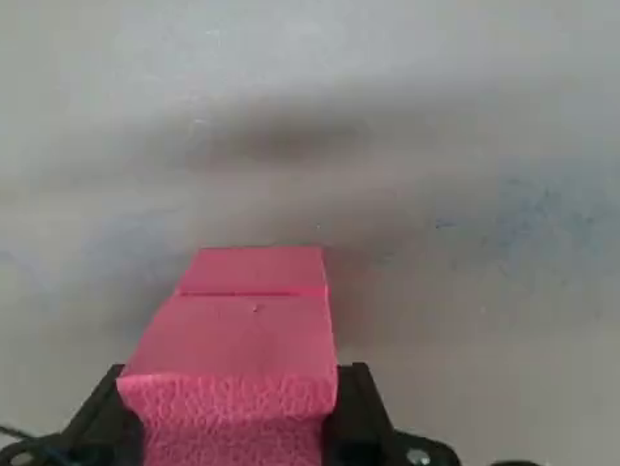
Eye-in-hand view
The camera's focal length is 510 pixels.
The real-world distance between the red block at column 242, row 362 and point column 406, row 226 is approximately 0.15 m.
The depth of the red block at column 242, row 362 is 0.13 m.
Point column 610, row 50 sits 0.24 m from the camera.
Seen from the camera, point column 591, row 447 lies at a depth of 0.30 m.
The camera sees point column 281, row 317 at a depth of 0.16 m.
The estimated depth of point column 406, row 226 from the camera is 0.26 m.
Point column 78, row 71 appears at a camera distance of 0.23 m.
